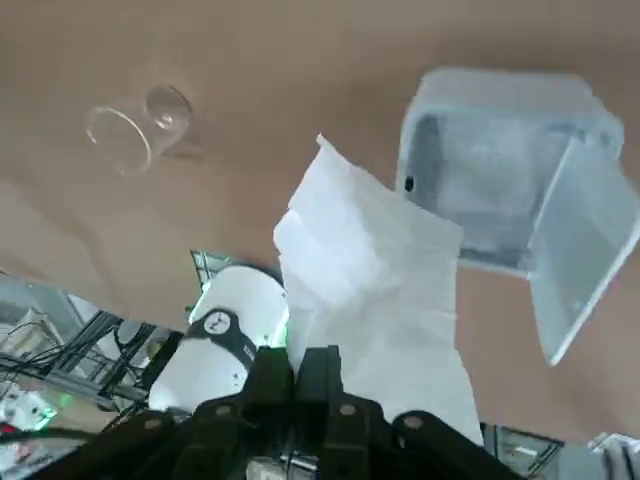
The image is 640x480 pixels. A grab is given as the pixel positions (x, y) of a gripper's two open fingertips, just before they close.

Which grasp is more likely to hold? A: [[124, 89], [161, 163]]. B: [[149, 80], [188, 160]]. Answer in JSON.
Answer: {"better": "A", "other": "slips"}

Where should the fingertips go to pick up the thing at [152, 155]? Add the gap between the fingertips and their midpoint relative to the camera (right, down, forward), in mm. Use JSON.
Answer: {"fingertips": [[115, 92], [167, 161]], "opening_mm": 90, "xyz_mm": [-209, -135, 446]}

